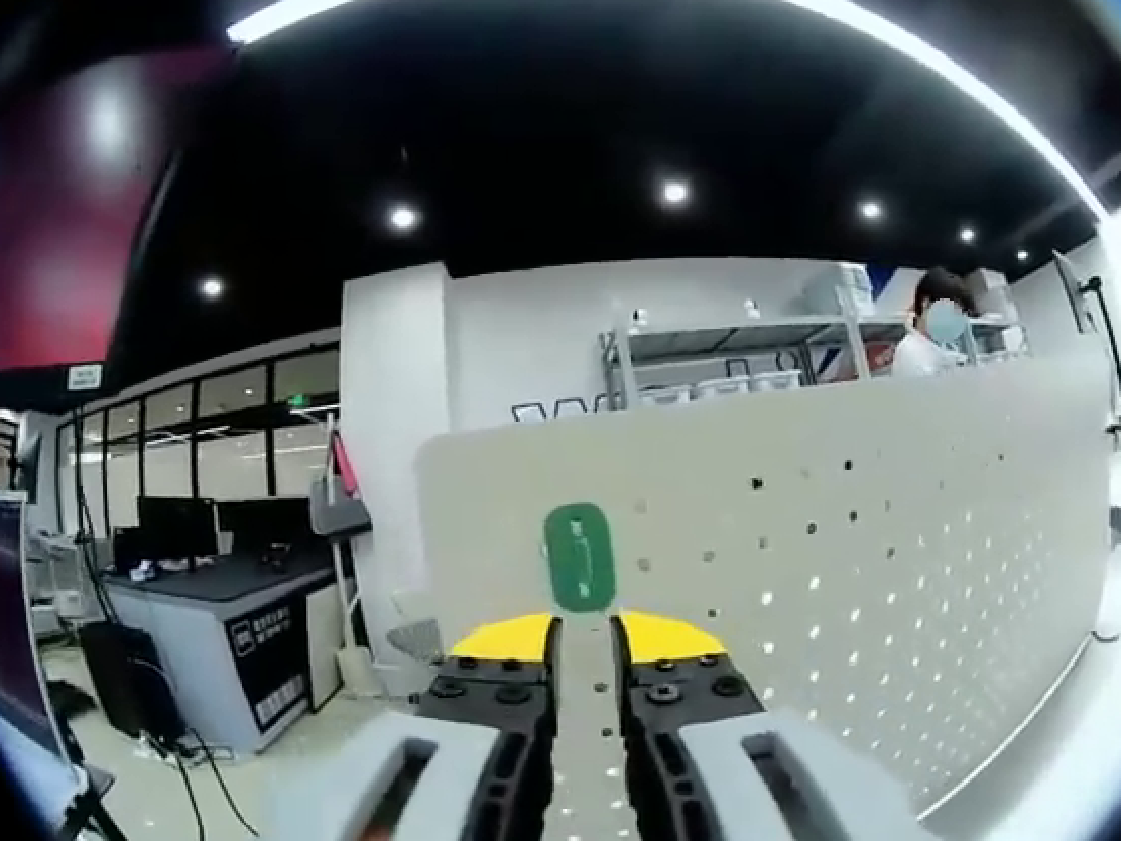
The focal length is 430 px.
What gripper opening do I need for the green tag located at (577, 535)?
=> 0.025 metres.
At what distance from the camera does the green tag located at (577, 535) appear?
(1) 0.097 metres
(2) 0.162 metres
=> 2
